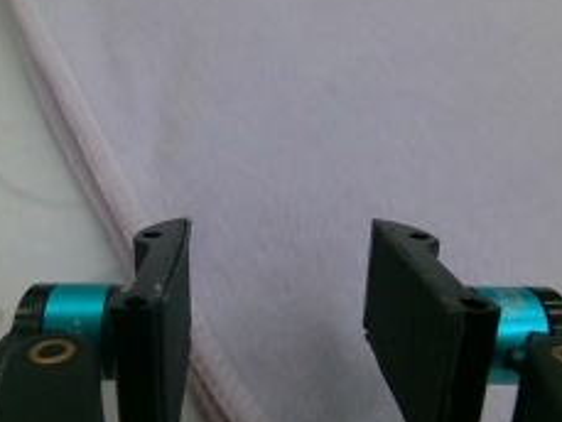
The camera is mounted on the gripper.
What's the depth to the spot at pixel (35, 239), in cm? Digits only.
12.2

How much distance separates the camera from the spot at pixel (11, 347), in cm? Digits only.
6.8

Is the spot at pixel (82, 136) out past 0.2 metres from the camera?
No

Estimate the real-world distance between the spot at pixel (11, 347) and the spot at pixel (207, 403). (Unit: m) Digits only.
0.051

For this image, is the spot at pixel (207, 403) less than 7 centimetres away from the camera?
No

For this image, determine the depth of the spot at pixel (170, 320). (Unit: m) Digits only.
0.074

